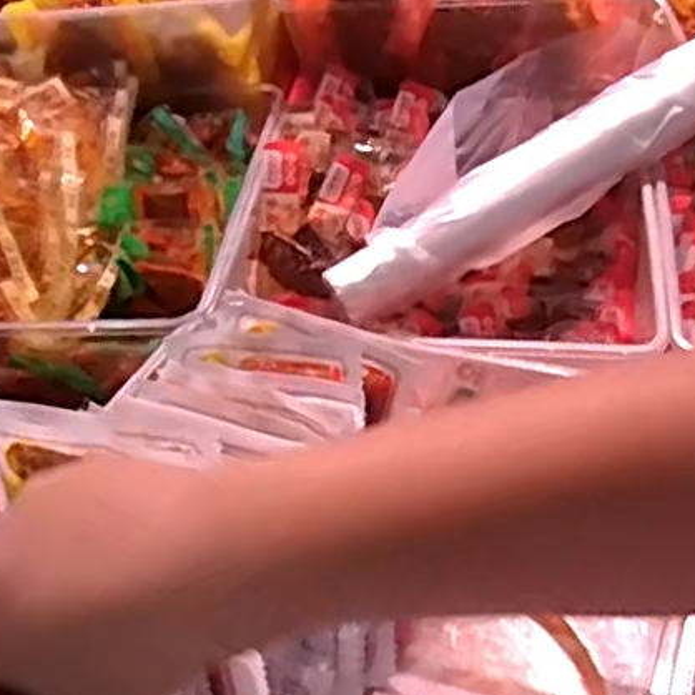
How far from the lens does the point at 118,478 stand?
27.8cm

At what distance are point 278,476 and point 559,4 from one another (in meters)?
0.610

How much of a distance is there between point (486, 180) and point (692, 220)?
159 millimetres

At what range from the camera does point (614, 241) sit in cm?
75.8

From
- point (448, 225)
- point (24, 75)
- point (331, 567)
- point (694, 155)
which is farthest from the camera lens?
point (24, 75)

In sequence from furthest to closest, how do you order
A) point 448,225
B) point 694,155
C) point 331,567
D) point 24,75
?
point 24,75 > point 694,155 > point 448,225 > point 331,567

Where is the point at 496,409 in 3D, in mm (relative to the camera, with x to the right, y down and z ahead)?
(41, 17, 267)

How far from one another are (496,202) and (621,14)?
0.721 ft

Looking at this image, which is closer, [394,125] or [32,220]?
[32,220]

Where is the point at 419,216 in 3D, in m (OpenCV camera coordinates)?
(0.051, -0.091, 0.691)

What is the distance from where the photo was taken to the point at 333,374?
1.679 ft

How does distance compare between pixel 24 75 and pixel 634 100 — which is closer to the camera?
pixel 634 100

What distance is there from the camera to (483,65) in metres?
0.821

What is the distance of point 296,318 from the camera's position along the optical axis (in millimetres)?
531

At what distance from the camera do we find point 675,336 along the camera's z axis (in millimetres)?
592

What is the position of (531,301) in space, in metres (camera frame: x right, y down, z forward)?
(0.136, -0.034, 0.723)

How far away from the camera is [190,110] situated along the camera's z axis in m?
0.880

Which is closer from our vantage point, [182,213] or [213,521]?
[213,521]

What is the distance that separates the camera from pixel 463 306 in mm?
748

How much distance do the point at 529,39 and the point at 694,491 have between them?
62.5 cm

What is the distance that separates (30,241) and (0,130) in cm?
11.1

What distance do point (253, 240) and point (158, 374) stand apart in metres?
0.244

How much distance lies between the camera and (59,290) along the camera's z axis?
70.9 centimetres
